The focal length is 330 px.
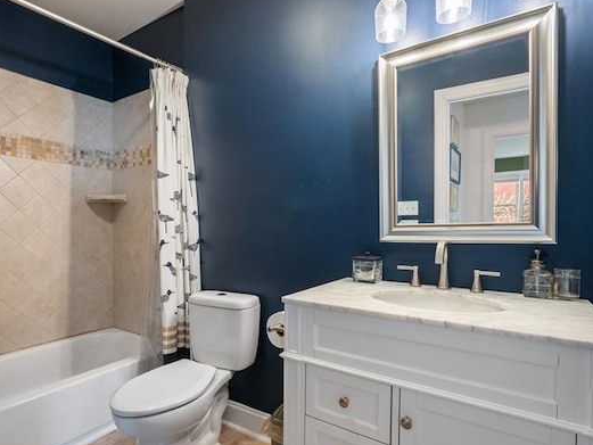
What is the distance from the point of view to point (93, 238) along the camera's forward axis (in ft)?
7.95

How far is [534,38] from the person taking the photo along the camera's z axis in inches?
48.7

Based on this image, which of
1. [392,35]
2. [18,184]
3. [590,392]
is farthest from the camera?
[18,184]

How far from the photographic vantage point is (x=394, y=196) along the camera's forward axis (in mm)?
1480

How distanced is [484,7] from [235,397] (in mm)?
2255

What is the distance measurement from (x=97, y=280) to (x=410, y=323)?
239 cm

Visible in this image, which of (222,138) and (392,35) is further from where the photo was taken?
(222,138)

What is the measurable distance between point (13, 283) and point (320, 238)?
78.9 inches

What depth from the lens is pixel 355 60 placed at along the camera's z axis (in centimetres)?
157

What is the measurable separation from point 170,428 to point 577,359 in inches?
53.2

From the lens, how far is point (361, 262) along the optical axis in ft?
4.82

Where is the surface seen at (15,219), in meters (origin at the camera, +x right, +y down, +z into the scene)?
(-1.83, -0.02, 1.98)

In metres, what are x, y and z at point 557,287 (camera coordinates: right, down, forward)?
(0.88, 0.22, 1.19)

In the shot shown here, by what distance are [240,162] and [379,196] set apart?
84 centimetres

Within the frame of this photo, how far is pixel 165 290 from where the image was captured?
184 cm

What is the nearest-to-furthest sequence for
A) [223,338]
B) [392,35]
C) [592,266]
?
1. [592,266]
2. [392,35]
3. [223,338]

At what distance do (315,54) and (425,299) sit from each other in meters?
1.26

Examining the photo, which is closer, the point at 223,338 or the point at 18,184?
the point at 223,338

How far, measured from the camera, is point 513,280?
1270 millimetres

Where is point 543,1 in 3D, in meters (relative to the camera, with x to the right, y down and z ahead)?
(0.86, -0.77, 1.24)

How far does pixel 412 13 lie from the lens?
4.75 feet

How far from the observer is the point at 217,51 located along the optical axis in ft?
6.55

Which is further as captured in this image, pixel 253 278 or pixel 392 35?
pixel 253 278
